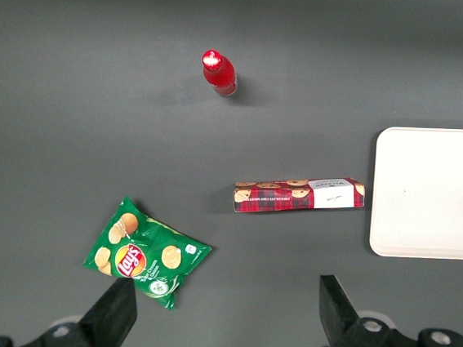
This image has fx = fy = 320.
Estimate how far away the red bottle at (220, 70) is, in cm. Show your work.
True size ≈ 4.5 cm
Opposite edges: (208, 82), (231, 62)
Apparent size = √((231 - 208)² + (82 - 62)²) = 30 px
Distance from the camera = focal length × true size / apparent size = 320 × 4.5 / 30 = 48.0 cm
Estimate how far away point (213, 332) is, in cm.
66.3
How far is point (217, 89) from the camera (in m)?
0.527
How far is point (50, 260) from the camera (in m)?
0.639
